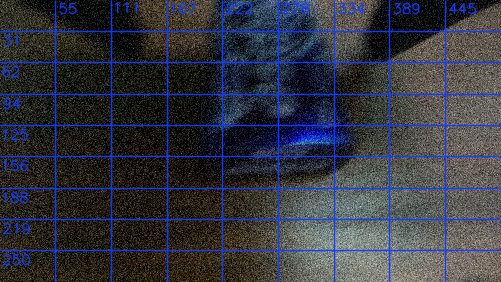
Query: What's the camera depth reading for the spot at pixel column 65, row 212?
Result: 3.1 inches
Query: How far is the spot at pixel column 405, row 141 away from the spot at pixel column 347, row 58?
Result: 1.5 inches
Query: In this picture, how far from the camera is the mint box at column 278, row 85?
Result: 2.8 inches
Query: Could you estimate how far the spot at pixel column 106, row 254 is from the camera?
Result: 2.9 inches
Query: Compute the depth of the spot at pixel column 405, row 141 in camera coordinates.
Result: 3.4 inches
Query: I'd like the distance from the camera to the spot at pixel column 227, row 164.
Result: 2.8 inches
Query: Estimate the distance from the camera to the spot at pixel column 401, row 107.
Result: 3.6 inches
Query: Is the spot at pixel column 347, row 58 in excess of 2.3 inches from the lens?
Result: yes
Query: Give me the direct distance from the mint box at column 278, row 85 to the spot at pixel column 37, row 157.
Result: 3.3 inches
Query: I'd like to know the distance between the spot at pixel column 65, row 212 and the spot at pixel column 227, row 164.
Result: 2.1 inches
